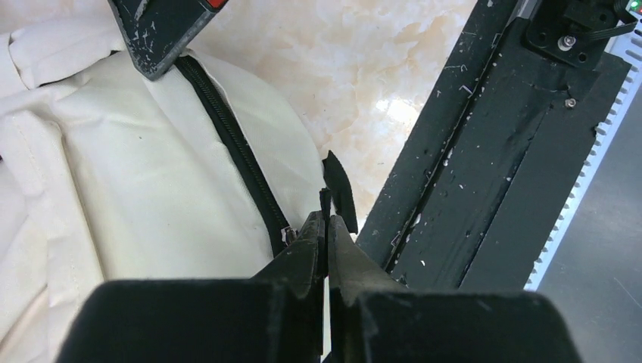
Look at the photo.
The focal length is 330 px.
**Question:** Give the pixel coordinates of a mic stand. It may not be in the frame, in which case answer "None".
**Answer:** None

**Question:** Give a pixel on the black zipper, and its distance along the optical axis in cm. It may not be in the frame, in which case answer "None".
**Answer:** [235, 147], 20.7 centimetres

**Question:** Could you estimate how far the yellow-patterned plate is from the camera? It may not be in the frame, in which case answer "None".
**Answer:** None

